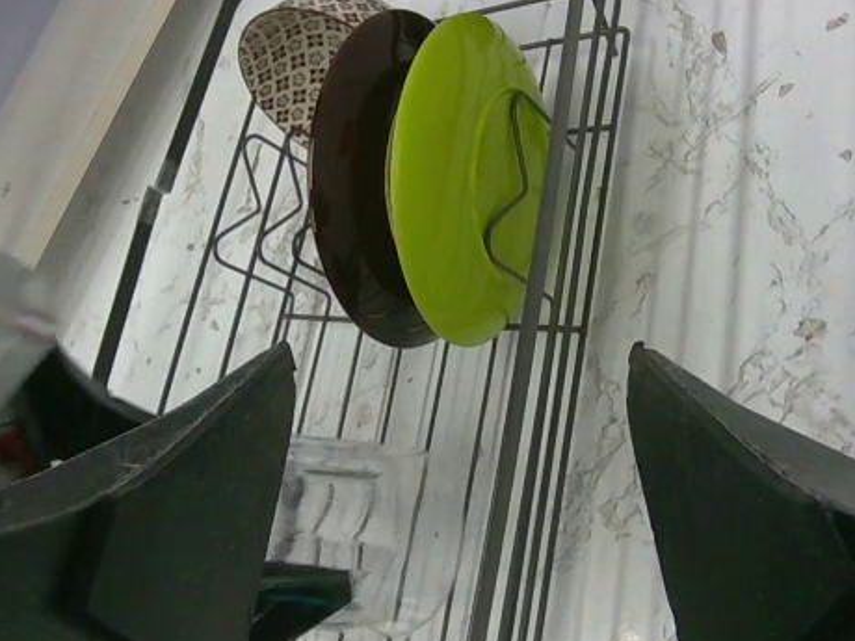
Q: Are my fingertips within 11 cm of the lime plate located at (463, 181)? (Y/N)
A: N.
